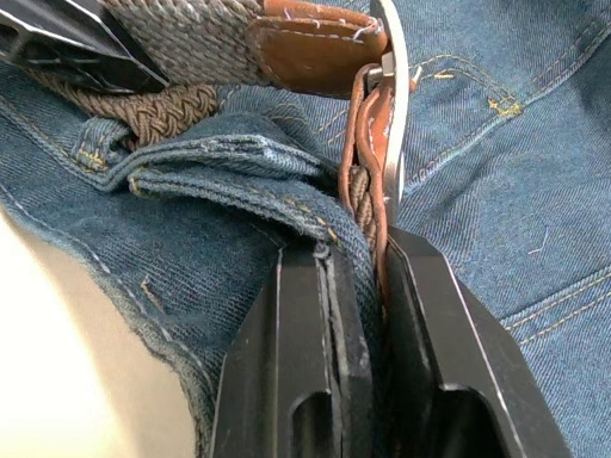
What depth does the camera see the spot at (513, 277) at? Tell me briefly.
Roughly 152 mm from the viewpoint.
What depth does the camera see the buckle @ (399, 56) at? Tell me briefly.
Roughly 98 mm from the viewpoint.
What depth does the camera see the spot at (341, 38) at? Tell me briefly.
Roughly 104 mm from the viewpoint.
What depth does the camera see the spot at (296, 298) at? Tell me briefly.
Roughly 68 mm from the viewpoint.
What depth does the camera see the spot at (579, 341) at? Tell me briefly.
Roughly 146 mm from the viewpoint.
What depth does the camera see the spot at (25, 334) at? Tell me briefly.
Roughly 130 mm from the viewpoint.
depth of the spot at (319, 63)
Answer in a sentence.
The camera is 111 mm from the spot at (319, 63).
